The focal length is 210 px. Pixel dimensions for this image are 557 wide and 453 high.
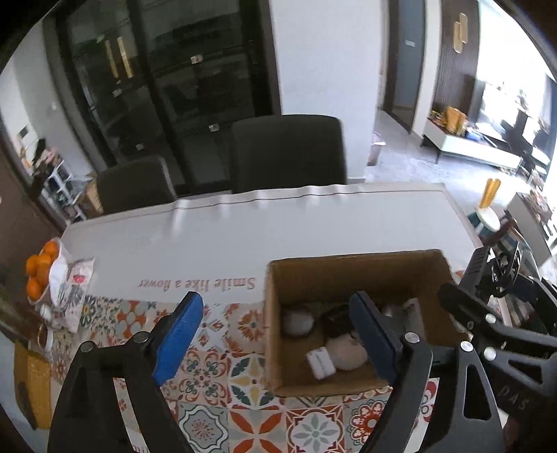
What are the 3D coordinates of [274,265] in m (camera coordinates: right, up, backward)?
(-0.002, -0.033, -0.243)

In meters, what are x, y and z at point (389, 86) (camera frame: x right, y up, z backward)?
(1.760, 2.340, -2.363)

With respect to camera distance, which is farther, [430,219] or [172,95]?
[172,95]

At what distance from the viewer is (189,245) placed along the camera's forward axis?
0.465 metres

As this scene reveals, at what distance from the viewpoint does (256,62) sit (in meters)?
0.920

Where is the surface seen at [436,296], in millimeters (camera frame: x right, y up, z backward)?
(223, -83, -228)

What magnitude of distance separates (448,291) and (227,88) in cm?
140.7

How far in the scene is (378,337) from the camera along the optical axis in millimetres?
77

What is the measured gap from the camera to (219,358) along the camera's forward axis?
313mm

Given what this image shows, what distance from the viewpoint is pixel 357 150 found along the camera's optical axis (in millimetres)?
1345

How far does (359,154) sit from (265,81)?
81.6 centimetres

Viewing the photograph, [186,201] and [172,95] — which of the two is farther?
[172,95]

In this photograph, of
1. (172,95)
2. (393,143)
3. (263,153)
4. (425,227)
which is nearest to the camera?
(425,227)

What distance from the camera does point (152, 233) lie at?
500mm

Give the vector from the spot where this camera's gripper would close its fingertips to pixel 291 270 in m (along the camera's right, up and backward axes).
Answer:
(0.019, -0.005, -0.119)

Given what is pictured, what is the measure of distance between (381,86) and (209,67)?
9.508ft

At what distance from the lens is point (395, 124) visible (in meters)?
2.386

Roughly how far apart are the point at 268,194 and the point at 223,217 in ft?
0.418

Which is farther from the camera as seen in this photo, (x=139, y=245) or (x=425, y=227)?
(x=139, y=245)

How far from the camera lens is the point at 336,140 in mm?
611

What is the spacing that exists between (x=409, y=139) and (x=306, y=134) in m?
2.329

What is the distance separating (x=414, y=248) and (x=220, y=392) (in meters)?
0.473

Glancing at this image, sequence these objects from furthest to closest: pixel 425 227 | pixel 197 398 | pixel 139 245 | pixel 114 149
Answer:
pixel 114 149 → pixel 139 245 → pixel 425 227 → pixel 197 398

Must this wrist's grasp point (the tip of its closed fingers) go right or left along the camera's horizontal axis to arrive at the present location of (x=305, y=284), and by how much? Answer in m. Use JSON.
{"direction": "right", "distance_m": 0.039}

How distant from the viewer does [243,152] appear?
64.6 centimetres

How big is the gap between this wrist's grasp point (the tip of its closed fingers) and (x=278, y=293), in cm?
17.0

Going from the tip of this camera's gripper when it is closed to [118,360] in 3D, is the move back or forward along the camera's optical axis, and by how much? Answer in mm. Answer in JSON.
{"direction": "back", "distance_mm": 73}
